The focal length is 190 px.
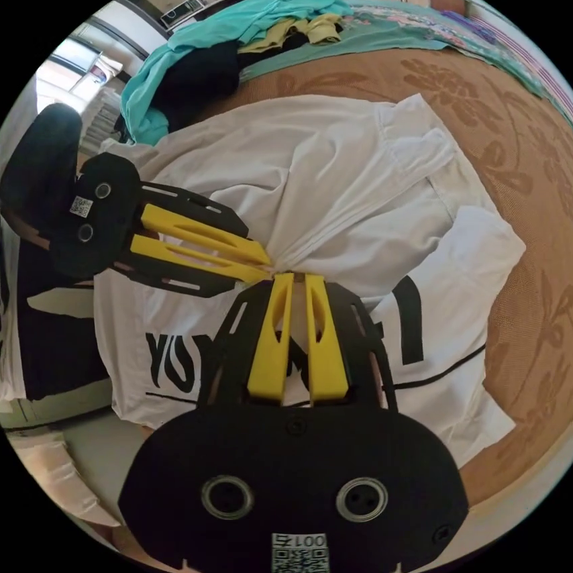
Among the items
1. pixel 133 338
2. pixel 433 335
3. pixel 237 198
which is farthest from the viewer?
pixel 133 338

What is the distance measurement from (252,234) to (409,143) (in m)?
0.24

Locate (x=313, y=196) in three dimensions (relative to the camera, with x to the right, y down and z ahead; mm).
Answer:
(31, -104, 203)

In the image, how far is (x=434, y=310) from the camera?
15.5cm

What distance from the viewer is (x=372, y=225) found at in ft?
0.62

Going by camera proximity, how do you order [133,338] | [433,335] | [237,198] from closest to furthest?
[433,335]
[237,198]
[133,338]

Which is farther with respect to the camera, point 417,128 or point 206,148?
point 206,148

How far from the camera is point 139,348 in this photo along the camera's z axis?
0.31 m

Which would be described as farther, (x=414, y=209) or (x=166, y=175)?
(x=166, y=175)

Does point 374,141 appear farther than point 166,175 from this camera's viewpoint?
No

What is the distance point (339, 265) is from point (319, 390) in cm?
15.4

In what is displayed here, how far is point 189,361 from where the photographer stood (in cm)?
25.4

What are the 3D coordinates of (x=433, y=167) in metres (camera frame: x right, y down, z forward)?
(0.186, -0.150, 0.164)

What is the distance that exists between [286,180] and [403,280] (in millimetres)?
179

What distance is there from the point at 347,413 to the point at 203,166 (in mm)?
339

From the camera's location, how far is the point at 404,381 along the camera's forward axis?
6.57 inches

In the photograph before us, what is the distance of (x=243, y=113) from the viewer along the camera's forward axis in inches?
9.28

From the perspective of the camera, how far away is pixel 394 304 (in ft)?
0.56

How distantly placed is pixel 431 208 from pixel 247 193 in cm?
22.6

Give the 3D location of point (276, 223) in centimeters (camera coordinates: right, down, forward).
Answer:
(-1.3, -7.4, 21.2)

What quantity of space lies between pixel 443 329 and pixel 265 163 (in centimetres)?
29.8

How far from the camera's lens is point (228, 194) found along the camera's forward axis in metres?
0.22

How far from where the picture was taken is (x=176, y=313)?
279 millimetres
